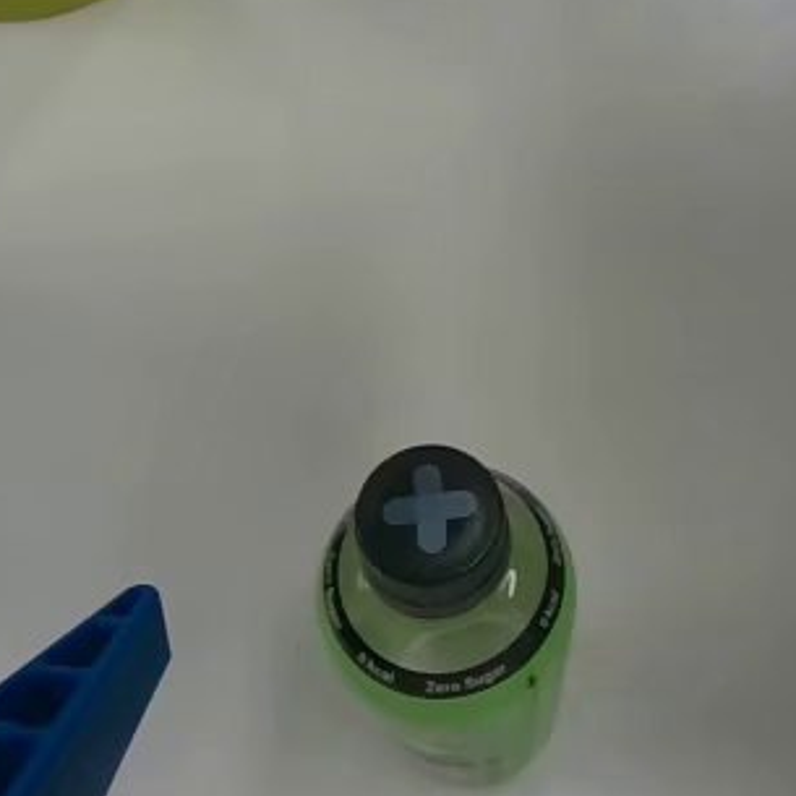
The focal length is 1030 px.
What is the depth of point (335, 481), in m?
0.423
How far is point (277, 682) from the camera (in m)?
0.383
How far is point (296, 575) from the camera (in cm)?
40.4
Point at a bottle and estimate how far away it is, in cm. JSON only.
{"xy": [447, 617], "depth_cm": 21.1}
